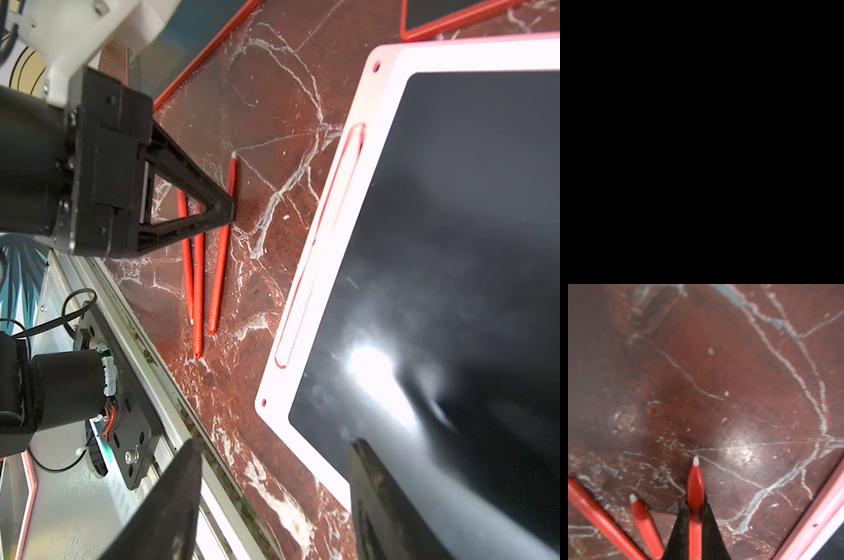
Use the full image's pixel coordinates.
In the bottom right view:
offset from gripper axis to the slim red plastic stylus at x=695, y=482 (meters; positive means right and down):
(0.000, -0.023)
